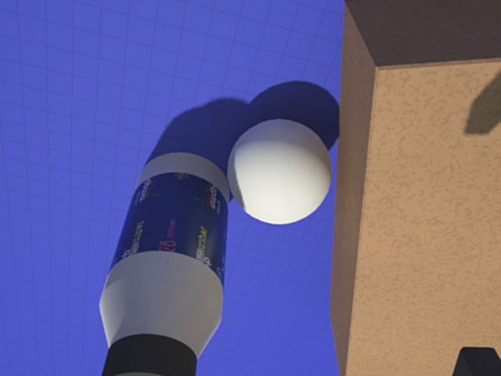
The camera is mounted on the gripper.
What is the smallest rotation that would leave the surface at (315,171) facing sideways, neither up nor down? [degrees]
40
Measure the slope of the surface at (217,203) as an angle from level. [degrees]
90
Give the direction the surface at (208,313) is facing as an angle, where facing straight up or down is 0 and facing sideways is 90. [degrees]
65
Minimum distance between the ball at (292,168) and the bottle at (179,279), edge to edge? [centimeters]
1
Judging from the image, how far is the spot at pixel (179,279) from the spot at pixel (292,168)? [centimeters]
6
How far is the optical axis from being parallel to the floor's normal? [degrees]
39
